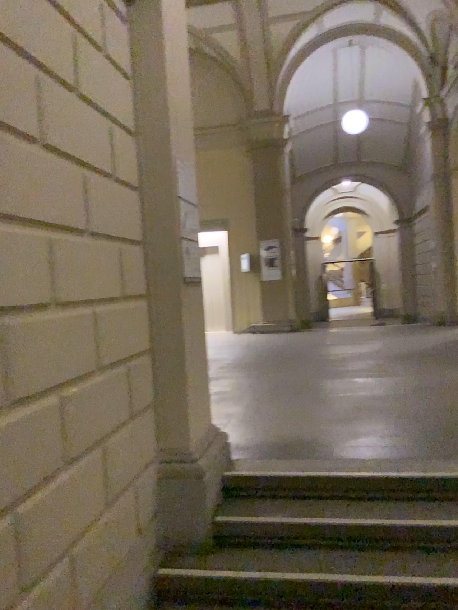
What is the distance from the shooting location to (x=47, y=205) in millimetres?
1991

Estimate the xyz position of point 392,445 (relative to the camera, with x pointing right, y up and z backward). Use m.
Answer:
(1.06, -0.91, -3.74)

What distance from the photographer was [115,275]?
8.60 ft

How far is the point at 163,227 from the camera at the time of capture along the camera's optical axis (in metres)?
3.16

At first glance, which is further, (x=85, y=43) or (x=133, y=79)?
(x=133, y=79)

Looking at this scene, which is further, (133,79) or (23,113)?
(133,79)

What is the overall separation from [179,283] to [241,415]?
6.03 feet

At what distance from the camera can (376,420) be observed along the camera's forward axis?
14.0ft

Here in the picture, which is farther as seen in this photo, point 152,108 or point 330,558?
point 152,108

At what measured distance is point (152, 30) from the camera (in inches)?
121

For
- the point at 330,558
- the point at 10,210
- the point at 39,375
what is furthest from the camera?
the point at 330,558

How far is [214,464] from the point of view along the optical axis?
11.3 ft

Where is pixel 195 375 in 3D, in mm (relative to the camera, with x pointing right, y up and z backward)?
(-190, -403, -3282)

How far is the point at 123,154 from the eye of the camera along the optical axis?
2.78 meters

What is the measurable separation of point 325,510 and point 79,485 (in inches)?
59.9

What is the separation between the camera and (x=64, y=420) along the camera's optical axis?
6.64ft

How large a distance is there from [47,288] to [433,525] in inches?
88.2

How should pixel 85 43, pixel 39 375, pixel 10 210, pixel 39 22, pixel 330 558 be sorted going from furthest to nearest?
pixel 330 558
pixel 85 43
pixel 39 22
pixel 39 375
pixel 10 210

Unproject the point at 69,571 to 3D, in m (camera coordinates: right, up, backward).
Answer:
(-0.56, -0.94, -2.00)

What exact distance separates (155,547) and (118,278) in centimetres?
139

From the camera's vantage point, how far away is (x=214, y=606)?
8.75ft

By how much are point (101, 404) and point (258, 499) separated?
4.32ft

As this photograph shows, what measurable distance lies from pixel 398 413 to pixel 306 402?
82 cm
